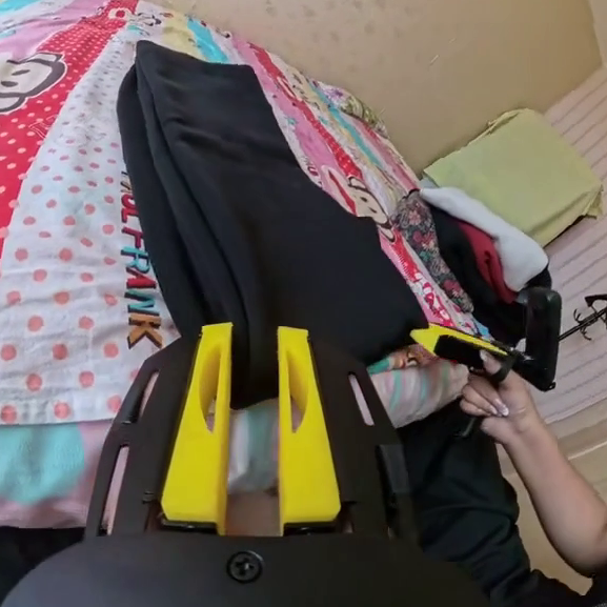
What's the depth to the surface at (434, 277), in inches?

The surface at (434, 277) sits about 26.1 inches away.

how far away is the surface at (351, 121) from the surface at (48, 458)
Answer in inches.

~58.1 inches

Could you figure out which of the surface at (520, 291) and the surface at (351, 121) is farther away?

The surface at (351, 121) is the more distant one.

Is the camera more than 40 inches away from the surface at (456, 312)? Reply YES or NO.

NO

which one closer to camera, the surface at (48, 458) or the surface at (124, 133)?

The surface at (48, 458) is closer.

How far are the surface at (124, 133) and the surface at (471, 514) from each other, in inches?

Somewhere around 23.7 inches.

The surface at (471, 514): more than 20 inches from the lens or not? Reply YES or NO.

NO

